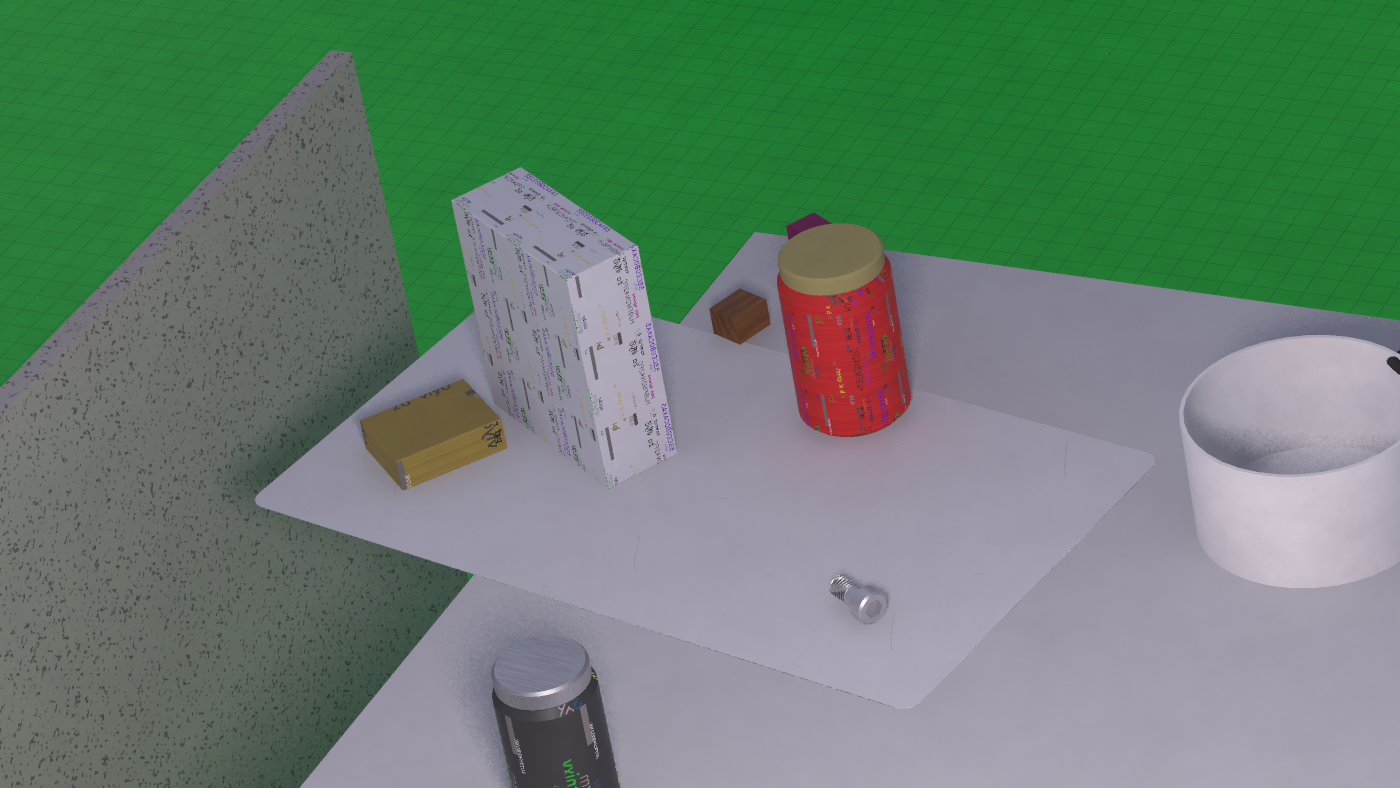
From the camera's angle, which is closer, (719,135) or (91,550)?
(91,550)

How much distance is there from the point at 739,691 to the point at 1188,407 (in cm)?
36.8

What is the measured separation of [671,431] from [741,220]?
1.889 metres

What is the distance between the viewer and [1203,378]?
11.462ft

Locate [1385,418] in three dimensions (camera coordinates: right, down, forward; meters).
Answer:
(0.478, 0.017, 3.518)

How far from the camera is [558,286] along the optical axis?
11.721 feet

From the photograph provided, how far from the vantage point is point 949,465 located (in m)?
3.615

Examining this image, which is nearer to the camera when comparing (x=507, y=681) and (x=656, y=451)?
(x=507, y=681)

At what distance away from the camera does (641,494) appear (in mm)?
3644

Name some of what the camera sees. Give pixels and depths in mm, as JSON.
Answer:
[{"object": "pot", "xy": [1297, 460], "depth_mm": 3549}, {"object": "block", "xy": [740, 316], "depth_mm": 3779}]

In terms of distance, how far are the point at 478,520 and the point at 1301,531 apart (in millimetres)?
617

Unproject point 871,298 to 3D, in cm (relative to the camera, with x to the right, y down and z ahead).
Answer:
(12.3, -6.8, 360.1)

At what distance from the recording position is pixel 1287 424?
355.0 cm

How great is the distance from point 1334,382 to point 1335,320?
17.5cm

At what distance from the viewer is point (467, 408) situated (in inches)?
146.60

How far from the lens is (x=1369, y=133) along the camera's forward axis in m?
5.493

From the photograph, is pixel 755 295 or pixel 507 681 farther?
pixel 755 295

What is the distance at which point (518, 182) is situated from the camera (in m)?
3.677
